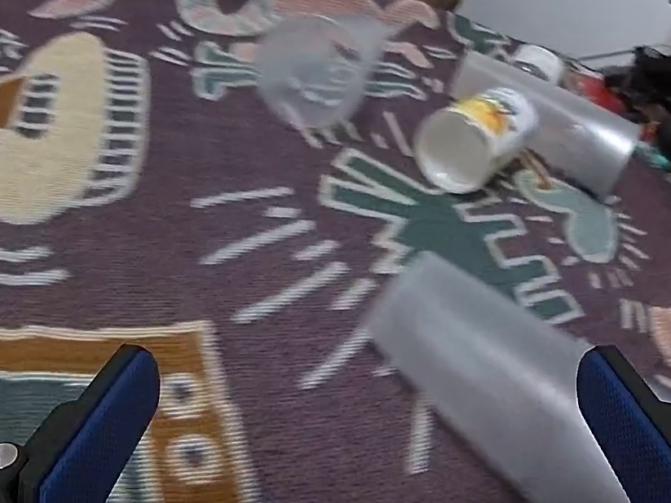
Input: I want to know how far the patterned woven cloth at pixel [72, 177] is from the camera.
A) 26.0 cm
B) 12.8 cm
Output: A)
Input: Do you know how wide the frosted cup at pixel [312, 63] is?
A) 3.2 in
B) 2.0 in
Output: A)
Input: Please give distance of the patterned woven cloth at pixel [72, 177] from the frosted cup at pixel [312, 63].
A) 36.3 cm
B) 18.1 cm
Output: B)
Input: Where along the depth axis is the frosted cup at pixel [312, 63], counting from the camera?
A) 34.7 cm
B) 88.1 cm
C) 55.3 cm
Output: A)
